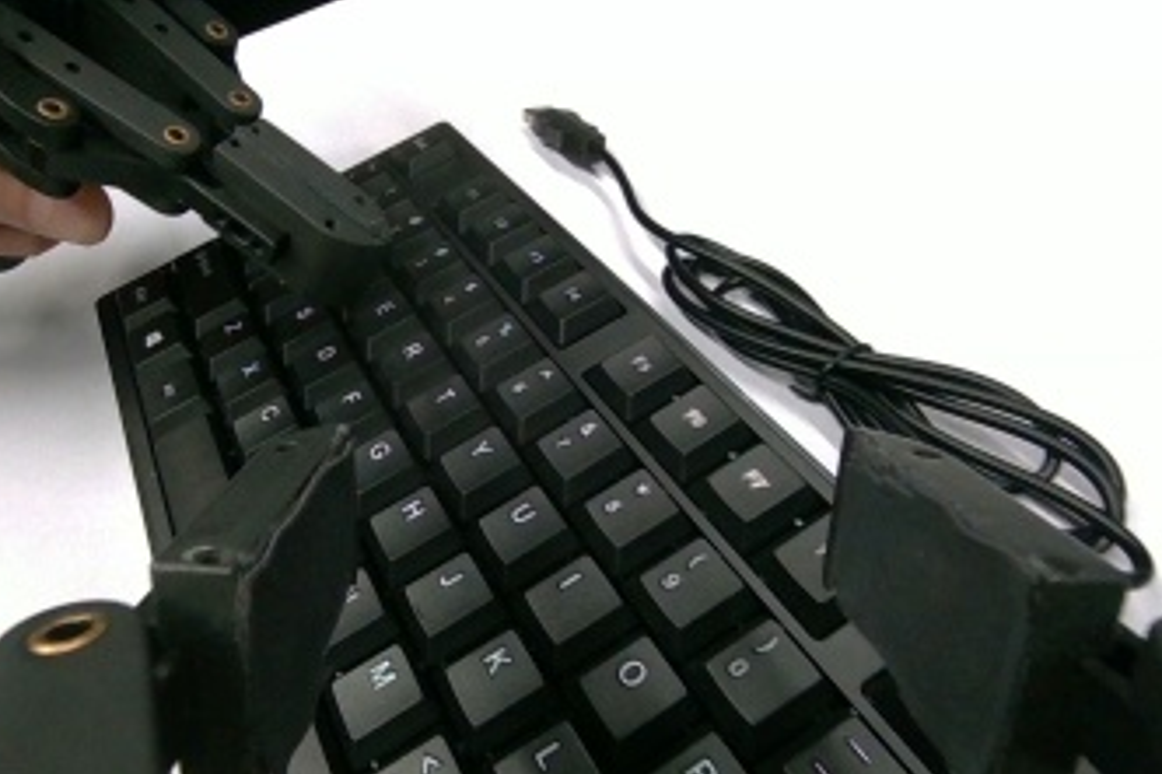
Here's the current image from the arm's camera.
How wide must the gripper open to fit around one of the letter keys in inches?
Around 0.6 in.
